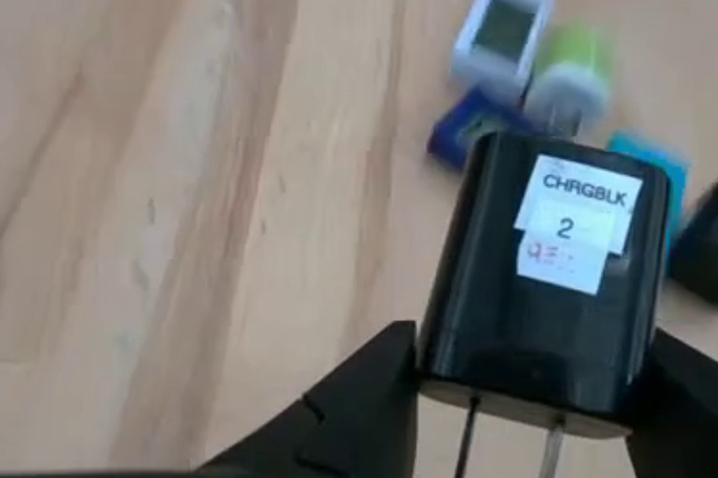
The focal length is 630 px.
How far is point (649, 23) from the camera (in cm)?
32.2
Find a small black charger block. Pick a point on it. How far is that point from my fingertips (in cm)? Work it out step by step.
Where the fingertips would meet: at (514, 349), depth ≈ 10.9 cm
Small black charger block: at (538, 325), depth ≈ 8.4 cm
Ahead = object depth - fingertip depth = 8.4 - 10.9 = -2.5 cm
Right of the fingertips ≈ 0.1 cm
Down from the fingertips ≈ -0.8 cm
Straight-line distance = √(ahead² + right² + down²) = √((-2.5)² + 0.1² + (-0.8)²) = 2.6 cm
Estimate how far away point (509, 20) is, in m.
0.264
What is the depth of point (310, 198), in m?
0.218
